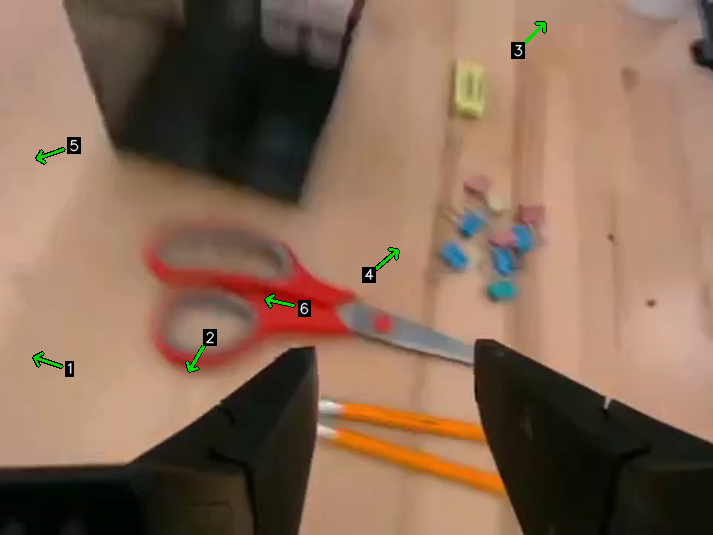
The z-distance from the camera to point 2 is 21.8 centimetres.
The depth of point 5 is 24.1 centimetres.
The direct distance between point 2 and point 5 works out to 13.7 centimetres.
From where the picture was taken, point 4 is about 27.0 centimetres away.
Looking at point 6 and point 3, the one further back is point 3.
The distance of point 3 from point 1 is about 41.8 centimetres.
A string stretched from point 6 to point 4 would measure 8.0 centimetres.
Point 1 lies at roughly 20.4 centimetres from the camera.
